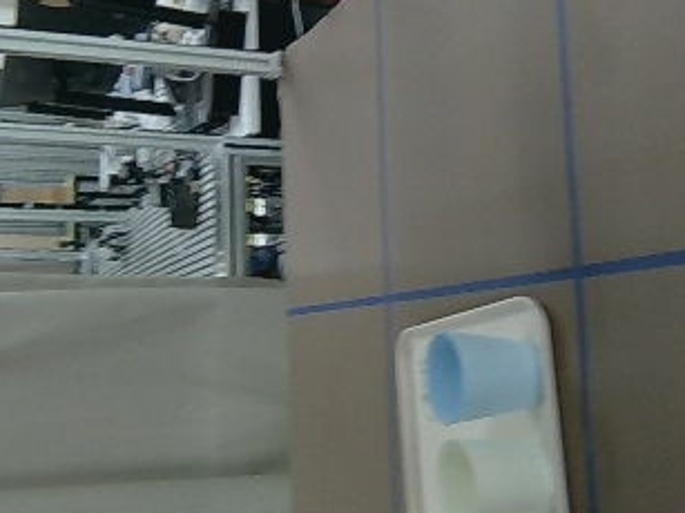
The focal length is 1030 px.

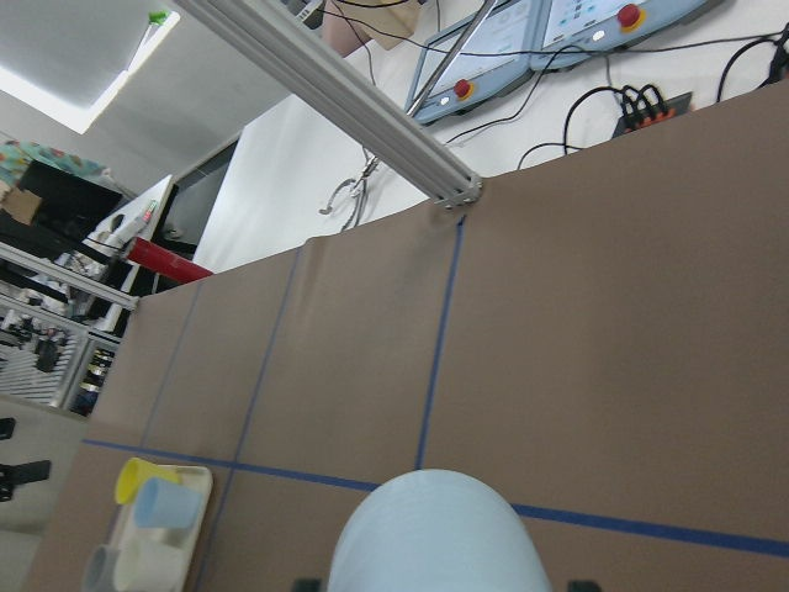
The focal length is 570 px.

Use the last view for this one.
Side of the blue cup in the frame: left.
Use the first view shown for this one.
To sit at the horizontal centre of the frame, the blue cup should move left.
